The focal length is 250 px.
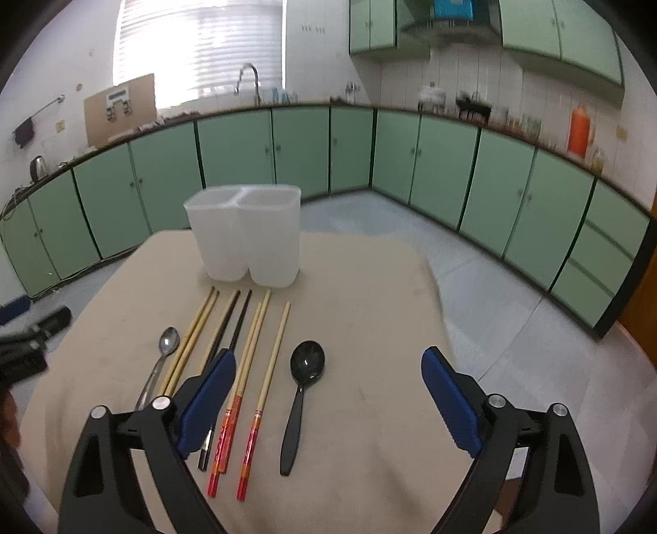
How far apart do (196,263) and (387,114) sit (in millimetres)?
1884

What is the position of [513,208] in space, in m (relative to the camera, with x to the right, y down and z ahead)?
(1.033, -0.401, 1.086)

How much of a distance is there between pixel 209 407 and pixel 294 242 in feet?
0.84

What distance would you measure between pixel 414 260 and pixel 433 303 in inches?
4.13

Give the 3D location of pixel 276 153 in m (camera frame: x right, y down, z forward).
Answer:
(-0.348, -0.848, 1.511)

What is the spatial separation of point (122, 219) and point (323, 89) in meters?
2.01

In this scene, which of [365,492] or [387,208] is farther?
[387,208]

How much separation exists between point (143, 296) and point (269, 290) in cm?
21.4

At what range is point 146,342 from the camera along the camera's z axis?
0.25 m

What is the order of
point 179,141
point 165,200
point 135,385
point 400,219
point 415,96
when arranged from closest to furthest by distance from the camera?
point 135,385, point 179,141, point 165,200, point 400,219, point 415,96

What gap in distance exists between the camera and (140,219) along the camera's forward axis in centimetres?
126.5

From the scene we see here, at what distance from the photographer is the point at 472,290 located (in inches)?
44.13

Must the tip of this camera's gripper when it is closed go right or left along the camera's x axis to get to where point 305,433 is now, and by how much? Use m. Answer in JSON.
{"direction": "left", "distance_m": 0.021}

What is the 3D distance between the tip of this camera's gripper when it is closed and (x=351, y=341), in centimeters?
15.0

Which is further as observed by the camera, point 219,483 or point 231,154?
point 231,154

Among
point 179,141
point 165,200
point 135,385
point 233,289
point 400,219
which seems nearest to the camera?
point 135,385

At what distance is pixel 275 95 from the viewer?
1.70m

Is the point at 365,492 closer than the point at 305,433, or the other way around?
the point at 365,492

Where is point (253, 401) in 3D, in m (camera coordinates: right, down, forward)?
(-0.072, 0.115, 0.213)

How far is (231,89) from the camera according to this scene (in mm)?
1498

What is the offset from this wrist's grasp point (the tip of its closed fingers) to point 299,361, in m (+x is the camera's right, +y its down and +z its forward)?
(-0.029, 0.042, 0.106)

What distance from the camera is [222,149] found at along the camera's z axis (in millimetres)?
1323

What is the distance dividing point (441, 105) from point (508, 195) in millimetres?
932

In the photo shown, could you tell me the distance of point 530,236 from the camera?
1043 mm

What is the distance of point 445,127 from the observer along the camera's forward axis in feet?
4.14

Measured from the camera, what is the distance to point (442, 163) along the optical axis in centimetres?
140.5

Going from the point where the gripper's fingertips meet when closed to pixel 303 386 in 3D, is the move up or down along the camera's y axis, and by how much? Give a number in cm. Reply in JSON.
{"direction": "down", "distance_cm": 6.4}
